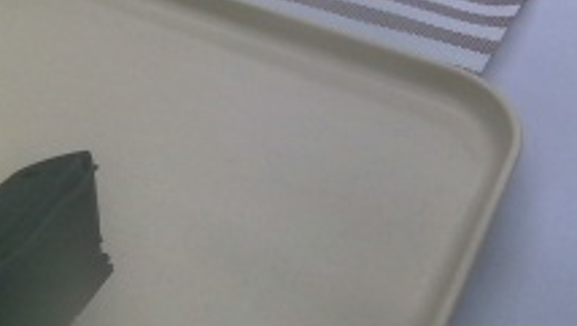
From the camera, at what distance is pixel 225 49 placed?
232mm

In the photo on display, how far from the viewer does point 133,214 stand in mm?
176

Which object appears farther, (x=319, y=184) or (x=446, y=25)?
(x=446, y=25)

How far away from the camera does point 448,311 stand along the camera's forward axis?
0.463ft

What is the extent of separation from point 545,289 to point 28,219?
138mm

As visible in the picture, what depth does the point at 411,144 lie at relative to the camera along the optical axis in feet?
0.64

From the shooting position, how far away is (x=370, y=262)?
16.3 cm

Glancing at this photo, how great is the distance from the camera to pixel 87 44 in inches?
9.31

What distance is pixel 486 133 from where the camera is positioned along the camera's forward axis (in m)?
0.19

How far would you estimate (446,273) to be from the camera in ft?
0.51

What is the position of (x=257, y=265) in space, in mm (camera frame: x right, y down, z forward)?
(-8, 28, 163)

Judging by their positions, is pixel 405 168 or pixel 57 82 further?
pixel 57 82

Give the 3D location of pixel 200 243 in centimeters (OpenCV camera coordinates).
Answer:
(-2.5, 2.3, 16.9)

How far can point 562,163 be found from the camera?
7.57 inches

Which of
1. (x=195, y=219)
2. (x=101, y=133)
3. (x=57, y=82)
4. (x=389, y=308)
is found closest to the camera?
(x=389, y=308)

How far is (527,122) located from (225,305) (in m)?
0.12

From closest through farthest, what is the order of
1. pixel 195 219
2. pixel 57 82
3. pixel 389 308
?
1. pixel 389 308
2. pixel 195 219
3. pixel 57 82

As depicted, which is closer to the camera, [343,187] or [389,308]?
[389,308]

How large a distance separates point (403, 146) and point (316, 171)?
0.03 metres

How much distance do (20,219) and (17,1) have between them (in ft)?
0.74

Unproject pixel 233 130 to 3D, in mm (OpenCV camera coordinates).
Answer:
(-19, -11, 200)

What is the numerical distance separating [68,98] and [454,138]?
0.452ft

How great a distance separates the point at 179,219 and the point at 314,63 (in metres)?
0.09
